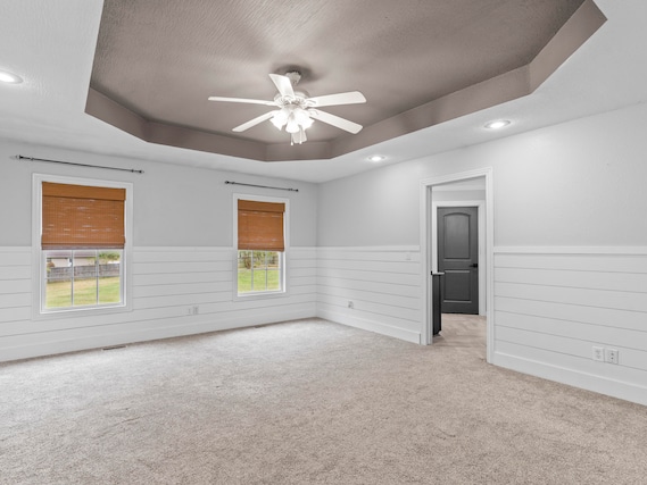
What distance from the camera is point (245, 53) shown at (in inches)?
98.6

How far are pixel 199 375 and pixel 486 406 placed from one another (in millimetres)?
2458

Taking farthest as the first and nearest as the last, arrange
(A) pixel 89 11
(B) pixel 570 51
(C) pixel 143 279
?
(C) pixel 143 279, (B) pixel 570 51, (A) pixel 89 11

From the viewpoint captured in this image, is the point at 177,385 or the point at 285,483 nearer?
the point at 285,483

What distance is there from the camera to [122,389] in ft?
9.72

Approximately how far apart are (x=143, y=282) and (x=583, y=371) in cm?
478

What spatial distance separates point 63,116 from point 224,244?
259 cm

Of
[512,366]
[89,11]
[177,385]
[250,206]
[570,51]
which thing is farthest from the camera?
[250,206]

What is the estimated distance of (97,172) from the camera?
4.20 m

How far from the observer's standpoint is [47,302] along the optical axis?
394 centimetres

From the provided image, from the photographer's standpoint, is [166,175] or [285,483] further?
[166,175]

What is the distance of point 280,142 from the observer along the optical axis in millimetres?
4655

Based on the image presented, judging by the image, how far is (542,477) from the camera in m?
1.93

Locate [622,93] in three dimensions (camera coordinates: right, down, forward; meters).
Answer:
(2.21, -1.11, 2.75)

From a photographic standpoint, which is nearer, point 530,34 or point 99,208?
point 530,34

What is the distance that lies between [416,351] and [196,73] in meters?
3.63

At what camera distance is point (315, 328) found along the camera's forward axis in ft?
17.2

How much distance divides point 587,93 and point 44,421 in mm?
4553

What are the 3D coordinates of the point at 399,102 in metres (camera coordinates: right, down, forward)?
(0.72, -1.34, 3.45)

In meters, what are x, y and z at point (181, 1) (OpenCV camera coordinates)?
(-0.80, -1.35, 1.97)

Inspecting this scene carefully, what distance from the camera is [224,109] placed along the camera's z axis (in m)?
3.52

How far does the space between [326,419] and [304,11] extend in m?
2.61

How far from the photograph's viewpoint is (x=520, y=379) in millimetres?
3357
